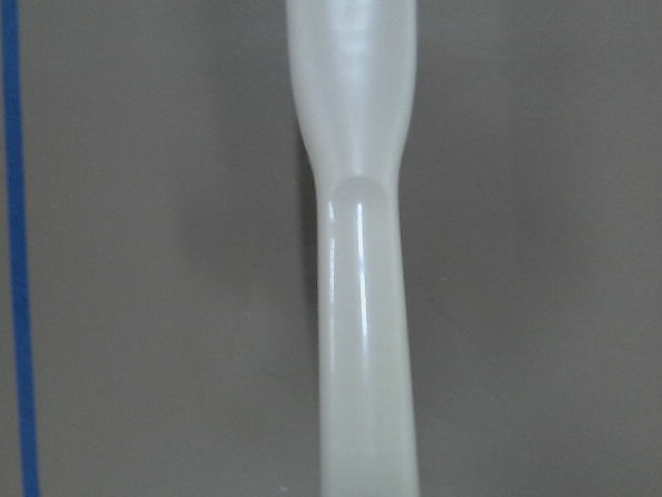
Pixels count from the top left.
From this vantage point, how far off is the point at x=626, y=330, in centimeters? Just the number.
27.3

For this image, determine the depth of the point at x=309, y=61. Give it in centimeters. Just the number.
15.6

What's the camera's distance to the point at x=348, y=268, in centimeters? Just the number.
14.1

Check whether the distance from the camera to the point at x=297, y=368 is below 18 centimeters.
No

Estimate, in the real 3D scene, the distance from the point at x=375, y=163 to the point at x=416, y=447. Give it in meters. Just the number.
0.191

